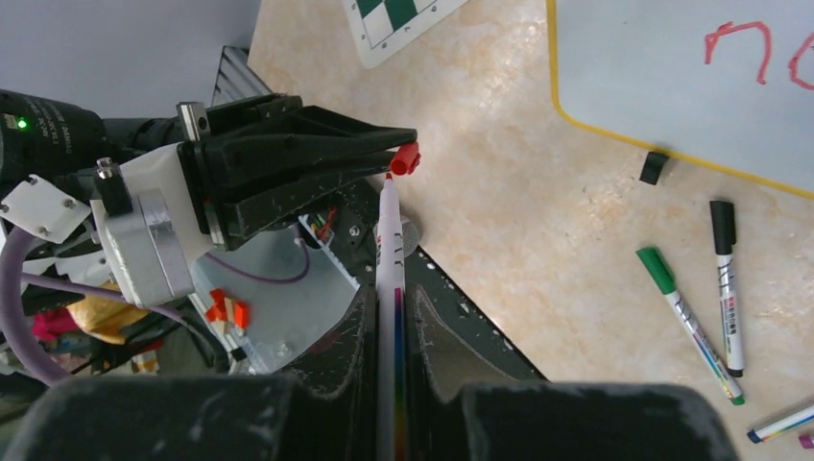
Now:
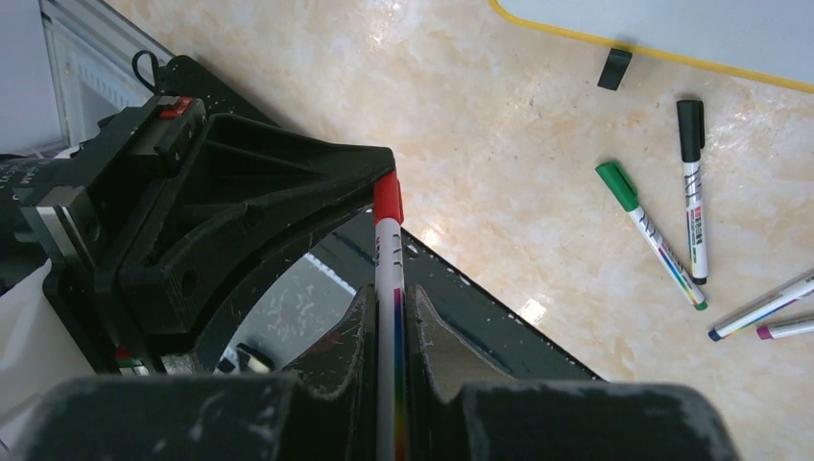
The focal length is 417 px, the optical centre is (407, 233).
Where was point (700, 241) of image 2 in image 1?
[734, 331]
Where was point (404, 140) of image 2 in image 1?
[473, 209]
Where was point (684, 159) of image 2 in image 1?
[717, 252]
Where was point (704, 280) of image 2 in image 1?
[739, 373]
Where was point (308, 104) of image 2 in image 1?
hidden
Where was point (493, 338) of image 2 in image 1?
hidden
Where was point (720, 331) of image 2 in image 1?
[759, 432]
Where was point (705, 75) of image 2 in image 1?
[734, 181]
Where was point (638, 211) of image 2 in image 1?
[674, 296]
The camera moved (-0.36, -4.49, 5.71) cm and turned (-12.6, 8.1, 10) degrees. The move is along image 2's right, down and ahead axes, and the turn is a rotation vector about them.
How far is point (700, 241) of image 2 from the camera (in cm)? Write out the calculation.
Match in image 1: (734, 331)
Lens distortion: small
With the camera's turn undone = (734, 331) rotated by (12.6, -8.1, -10) degrees = (648, 186)
Parallax in y = 186 - 241 = -55 px
Pixels from centre = 186 - 233 = -47 px
Depth = (focal length × move down - pixels from centre × move ahead) / parallax = (417 × (-4.49) - (-47) × 5.71) / (-55) = (-1872.33 - (-268.37)) / (-55) = -1603.96 / (-55) = 29.2 cm
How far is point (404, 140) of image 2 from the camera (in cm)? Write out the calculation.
Match in image 1: (473, 209)
Lens distortion: small
With the camera's turn undone = (473, 209) rotated by (12.6, -8.1, -10) degrees = (402, 109)
Parallax in y = 109 - 140 = -31 px
Pixels from centre = 109 - 233 = -124 px
Depth = (focal length × move down - pixels from centre × move ahead) / parallax = (417 × (-4.49) - (-124) × 5.71) / (-31) = (-1872.33 - (-708.04)) / (-31) = -1164.29 / (-31) = 37.6 cm
